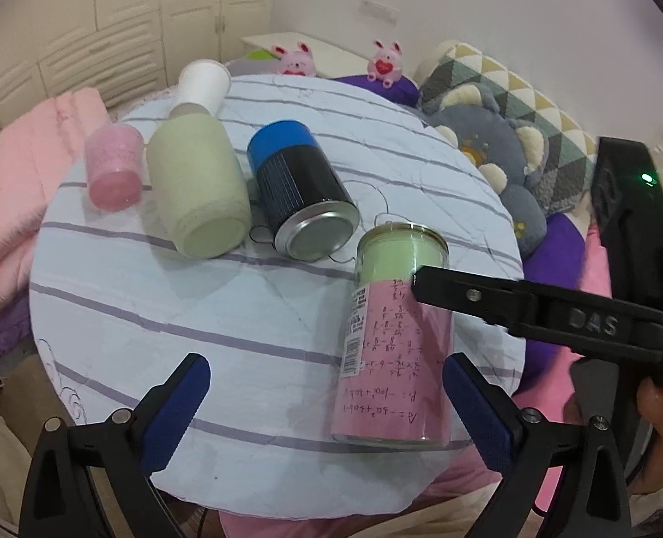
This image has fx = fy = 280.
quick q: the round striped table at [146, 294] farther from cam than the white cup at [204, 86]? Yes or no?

no

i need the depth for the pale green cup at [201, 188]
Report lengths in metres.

0.172 metres

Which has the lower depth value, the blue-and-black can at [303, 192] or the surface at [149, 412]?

the surface at [149, 412]

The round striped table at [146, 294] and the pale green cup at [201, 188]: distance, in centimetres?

9.1 centimetres

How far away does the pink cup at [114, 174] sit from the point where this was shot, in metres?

0.184 metres

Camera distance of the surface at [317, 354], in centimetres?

18.6 centimetres

